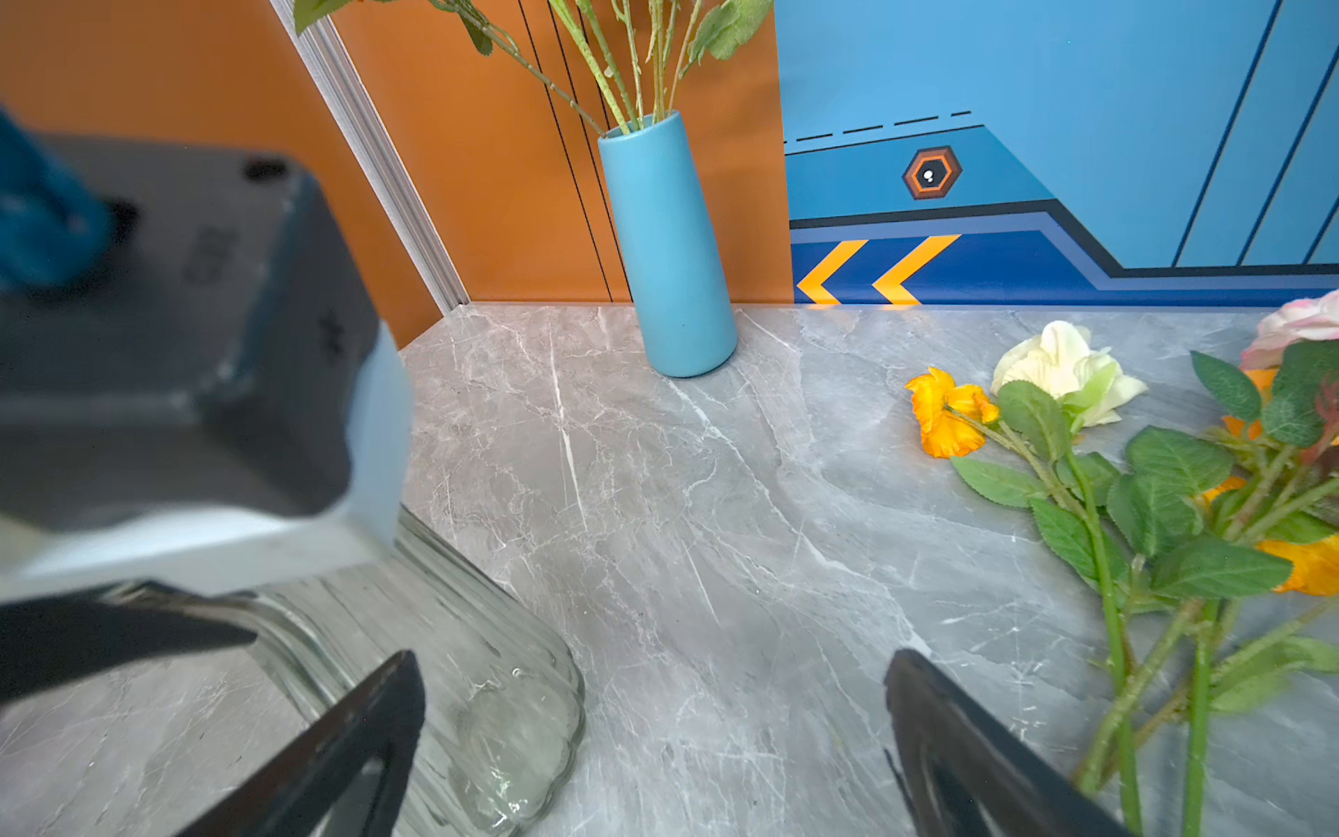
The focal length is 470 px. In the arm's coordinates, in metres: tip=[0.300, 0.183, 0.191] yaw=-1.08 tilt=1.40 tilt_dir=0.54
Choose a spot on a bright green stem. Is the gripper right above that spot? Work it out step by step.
Bright green stem: at (1192, 809)
Spot straight below the gripper: below the image
Gap right in the image: about 0.170 m
Gap up in the image: about 0.011 m
Image right, in the arm's axes = (cos(yaw), sin(yaw)) = (cos(-1.08), sin(-1.08)) = (0.471, -0.882)
Image up, in the arm's axes = (-sin(yaw), cos(yaw)) = (0.882, 0.471)
Move = gap right * image right + gap up * image up = 0.170 * (0.471, -0.882) + 0.011 * (0.882, 0.471) = (0.090, -0.145) m
New position = tip + move = (0.300, 0.183) + (0.090, -0.145) = (0.390, 0.038) m
Distance to move = sqrt(0.090^2 + (-0.145)^2) = 0.171 m
Lined up (within 0.02 m)? 0.171 >= 0.02, so no
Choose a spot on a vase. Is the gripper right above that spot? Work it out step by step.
Vase: at (667, 236)
Spot straight below the gripper: below the image
Gap right in the image: about 0.005 m
Gap up in the image: about 0.357 m
Image right, in the arm's axes = (cos(yaw), sin(yaw)) = (cos(-1.08), sin(-1.08)) = (0.471, -0.882)
Image up, in the arm's axes = (-sin(yaw), cos(yaw)) = (0.882, 0.471)
Move = gap right * image right + gap up * image up = 0.005 * (0.471, -0.882) + 0.357 * (0.882, 0.471) = (0.317, 0.164) m
New position = tip + move = (0.300, 0.183) + (0.317, 0.164) = (0.617, 0.347) m
Distance to move = sqrt(0.317^2 + 0.164^2) = 0.357 m
Lined up (within 0.02 m)? 0.357 >= 0.02, so no
